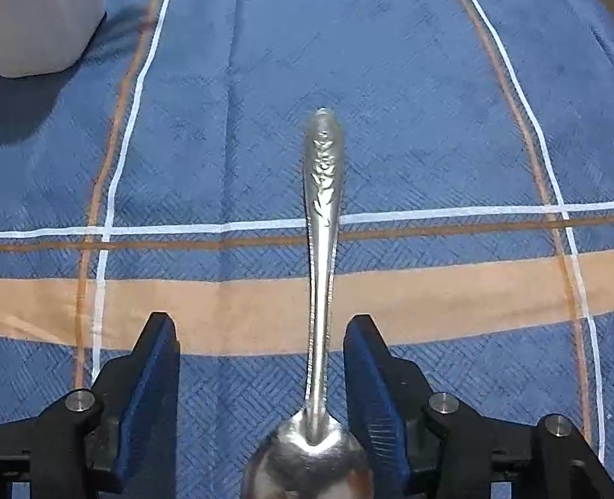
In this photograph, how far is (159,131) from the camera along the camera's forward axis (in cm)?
16.0

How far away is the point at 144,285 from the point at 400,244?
0.092m

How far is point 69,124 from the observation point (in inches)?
6.44

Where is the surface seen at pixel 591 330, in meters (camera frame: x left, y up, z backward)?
(-0.112, -0.033, -0.128)

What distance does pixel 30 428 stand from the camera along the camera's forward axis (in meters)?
0.065

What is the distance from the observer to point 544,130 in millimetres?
161

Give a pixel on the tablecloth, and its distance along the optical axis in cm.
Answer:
(397, 23), 18.5 cm

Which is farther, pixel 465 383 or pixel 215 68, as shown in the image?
pixel 215 68

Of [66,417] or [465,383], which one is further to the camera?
[465,383]

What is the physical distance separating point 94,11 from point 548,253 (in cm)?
25.4

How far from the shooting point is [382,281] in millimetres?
137

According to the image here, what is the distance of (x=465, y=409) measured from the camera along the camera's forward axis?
77 millimetres

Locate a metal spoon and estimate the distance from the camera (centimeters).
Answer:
(322, 222), 13.9 centimeters

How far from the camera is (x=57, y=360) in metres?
0.126

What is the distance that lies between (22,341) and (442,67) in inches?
8.62

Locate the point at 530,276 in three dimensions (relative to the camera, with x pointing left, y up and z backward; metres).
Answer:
(-0.084, -0.011, -0.137)

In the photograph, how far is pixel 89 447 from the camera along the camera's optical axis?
63 mm

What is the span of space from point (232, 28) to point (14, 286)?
161 mm

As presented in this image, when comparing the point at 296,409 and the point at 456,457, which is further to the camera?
the point at 296,409
